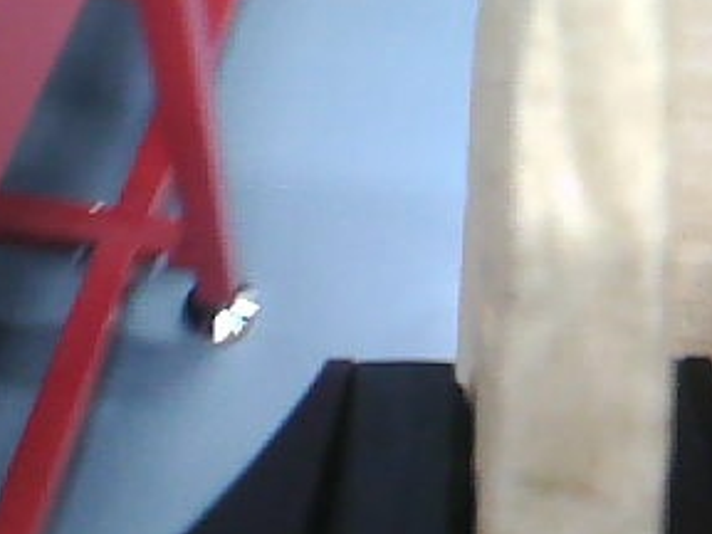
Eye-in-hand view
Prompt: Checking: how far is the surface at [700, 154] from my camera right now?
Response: About 25.1 centimetres from the camera.

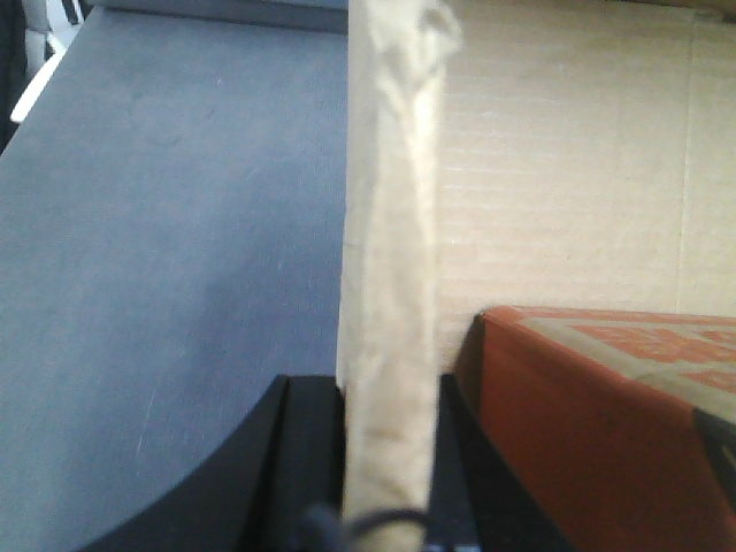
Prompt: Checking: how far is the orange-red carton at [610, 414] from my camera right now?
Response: About 13.2 centimetres from the camera.

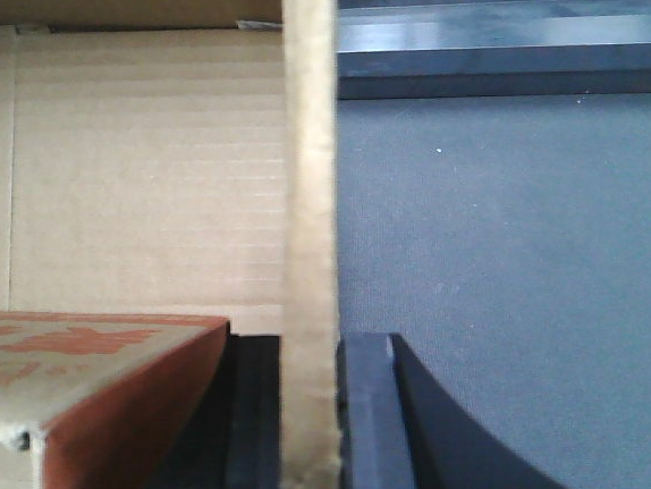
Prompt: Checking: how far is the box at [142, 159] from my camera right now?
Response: About 26.7 centimetres from the camera.

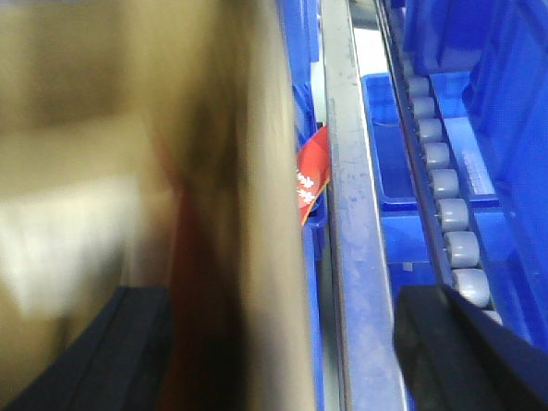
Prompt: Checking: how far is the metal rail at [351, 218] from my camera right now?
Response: About 35.8 centimetres from the camera.

